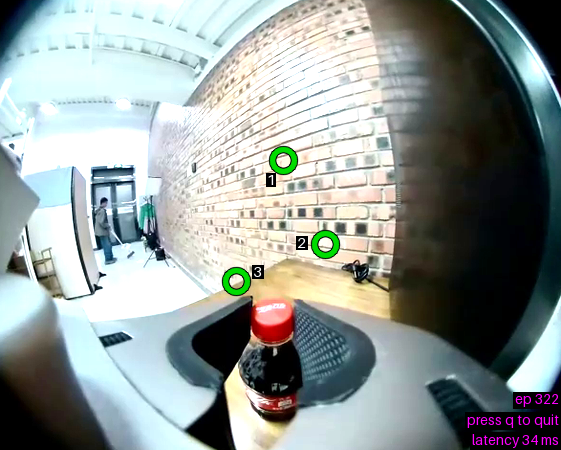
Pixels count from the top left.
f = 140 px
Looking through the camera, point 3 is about 106.7 cm away.
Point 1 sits 66.2 cm from the camera.
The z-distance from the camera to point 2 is 59.6 cm.
